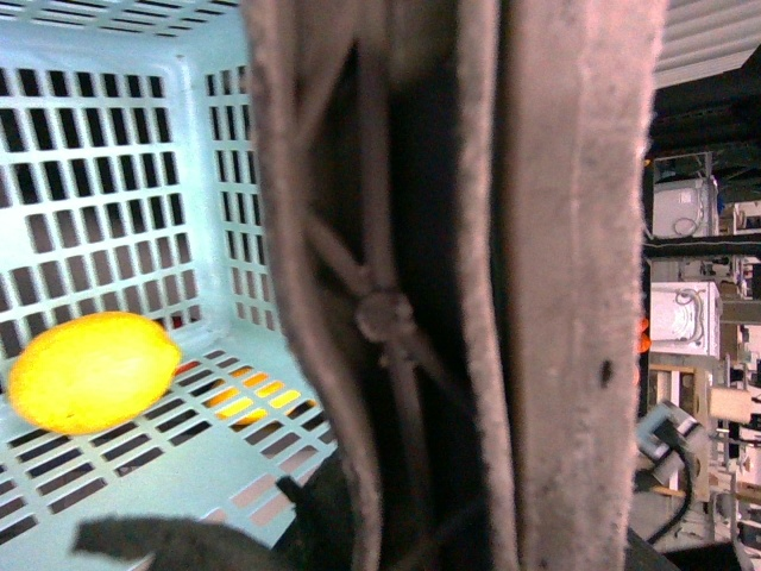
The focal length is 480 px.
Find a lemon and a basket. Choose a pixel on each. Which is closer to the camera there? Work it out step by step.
Lemon: pixel (93, 371), depth ≈ 25.1 cm
Basket: pixel (131, 208), depth ≈ 31.0 cm
Depths: 25.1 < 31.0
Answer: lemon
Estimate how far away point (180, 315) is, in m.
0.354
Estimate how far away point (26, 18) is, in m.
0.228
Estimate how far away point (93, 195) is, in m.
0.284
